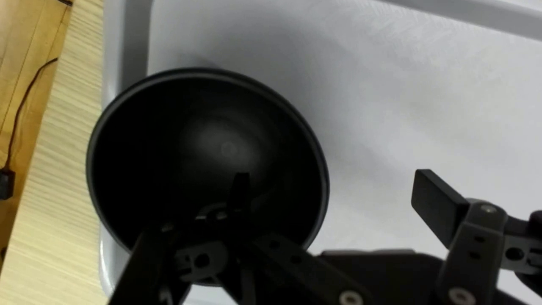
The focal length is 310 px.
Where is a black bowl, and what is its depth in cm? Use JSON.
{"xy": [198, 126], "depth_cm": 19.1}
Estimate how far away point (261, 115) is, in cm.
18.5
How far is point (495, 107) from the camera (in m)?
0.193
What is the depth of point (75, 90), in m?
0.207
